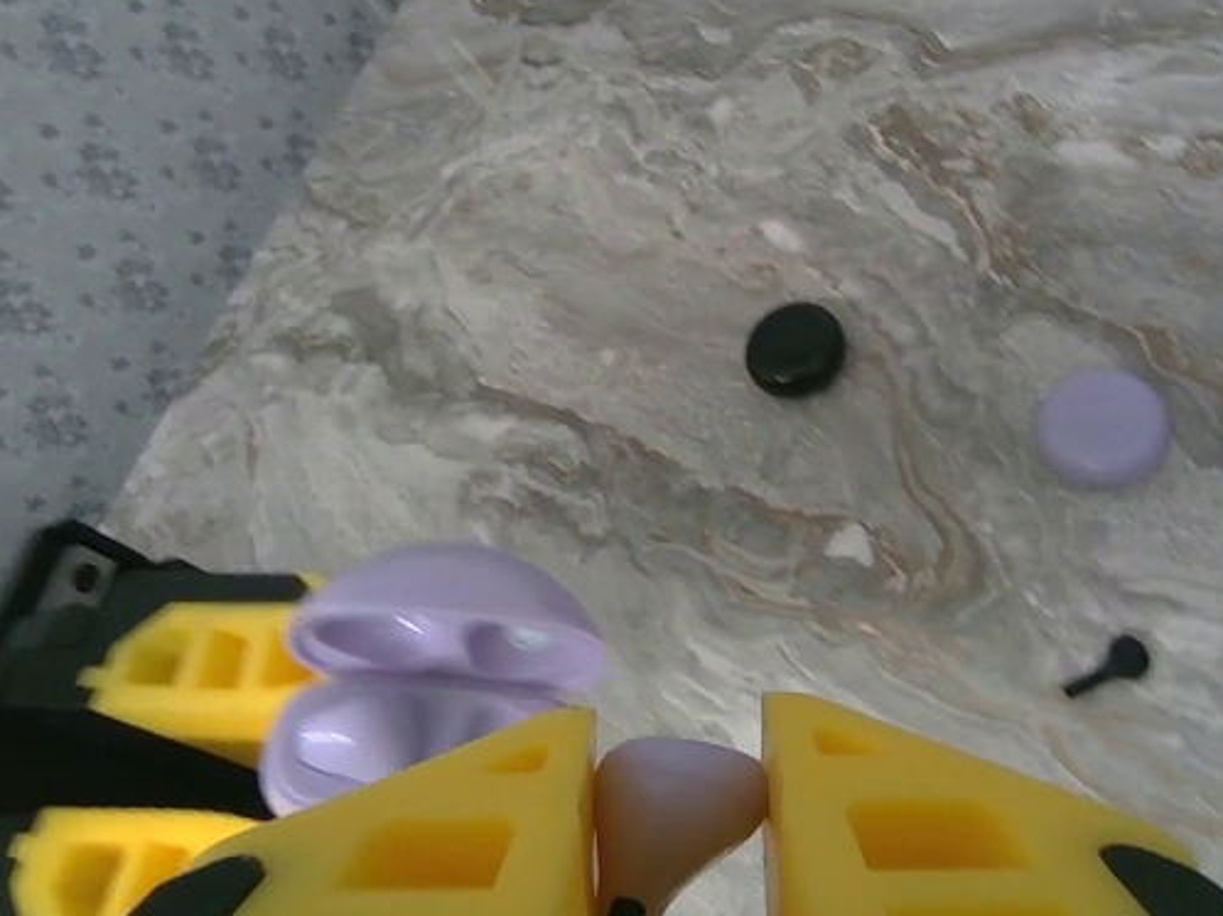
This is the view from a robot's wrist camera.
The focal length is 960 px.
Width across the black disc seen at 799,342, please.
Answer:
roughly 46 millimeters
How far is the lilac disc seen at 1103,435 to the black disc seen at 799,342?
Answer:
They're about 141 millimeters apart.
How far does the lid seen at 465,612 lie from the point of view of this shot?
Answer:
Around 136 millimeters.
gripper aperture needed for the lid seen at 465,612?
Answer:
I'd put it at 19 millimeters.
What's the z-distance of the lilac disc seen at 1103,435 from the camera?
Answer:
Maybe 372 millimeters.
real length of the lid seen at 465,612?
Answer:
About 42 millimeters, I think.
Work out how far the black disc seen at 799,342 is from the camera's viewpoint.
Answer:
The depth is 454 millimeters.
